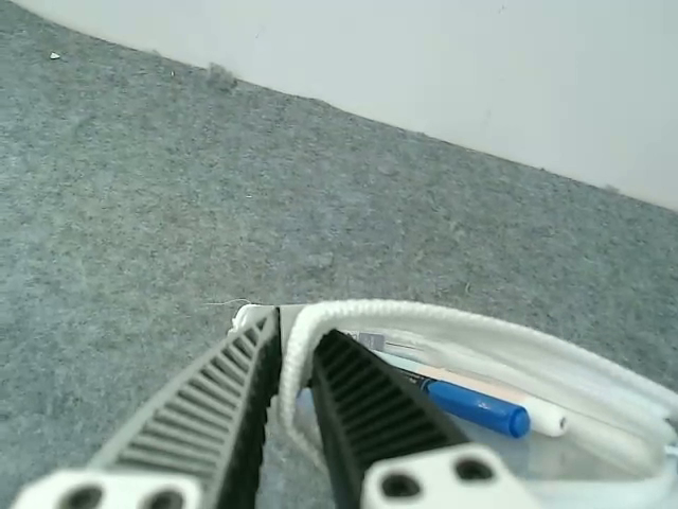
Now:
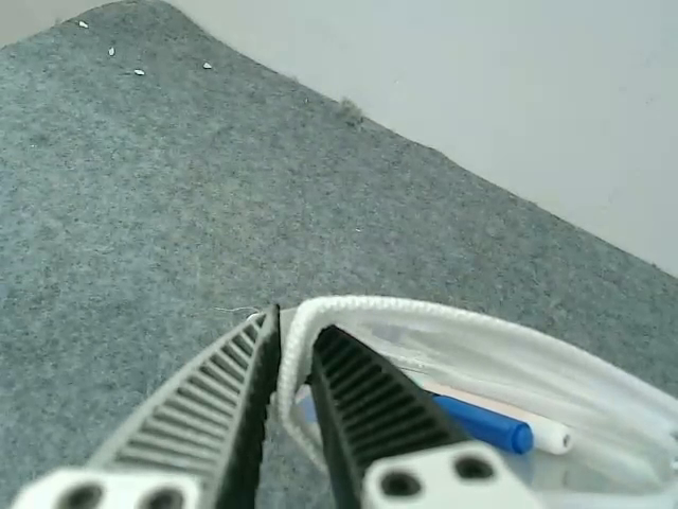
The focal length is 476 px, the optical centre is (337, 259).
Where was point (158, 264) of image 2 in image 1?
[36, 278]
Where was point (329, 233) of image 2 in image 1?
[220, 206]
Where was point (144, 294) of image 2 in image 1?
[26, 312]
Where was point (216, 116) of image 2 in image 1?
[74, 108]
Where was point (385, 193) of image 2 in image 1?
[271, 153]
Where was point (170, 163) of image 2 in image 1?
[30, 169]
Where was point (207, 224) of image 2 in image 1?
[84, 224]
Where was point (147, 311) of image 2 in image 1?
[33, 329]
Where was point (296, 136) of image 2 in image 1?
[167, 113]
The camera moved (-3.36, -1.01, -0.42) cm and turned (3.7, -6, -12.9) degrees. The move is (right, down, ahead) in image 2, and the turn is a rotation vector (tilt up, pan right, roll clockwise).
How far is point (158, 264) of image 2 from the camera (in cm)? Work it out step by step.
Match in image 1: (36, 278)
Lens distortion: small
Corrected for the turn = (36, 278) rotated by (-3.7, 6, 12.9) degrees = (101, 248)
Disparity in x = 101 - 158 = -57 px
Pixels from centre = 101 - 337 = -236 px
Depth = (focal length * move right - pixels from centre * move ahead) / disparity = (476 * (-3.36) - (-236) * (-0.42)) / (-57) = (-1599.36 - 99.12) / (-57) = -1698.48 / (-57) = 29.8 cm
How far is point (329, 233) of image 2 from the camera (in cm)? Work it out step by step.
Match in image 1: (220, 206)
Lens distortion: small
Corrected for the turn = (220, 206) rotated by (-3.7, 6, 12.9) degrees = (283, 219)
Disparity in x = 283 - 329 = -46 px
Pixels from centre = 283 - 337 = -54 px
Depth = (focal length * move right - pixels from centre * move ahead) / disparity = (476 * (-3.36) - (-54) * (-0.42)) / (-46) = (-1599.36 - 22.68) / (-46) = -1622.04 / (-46) = 35.3 cm
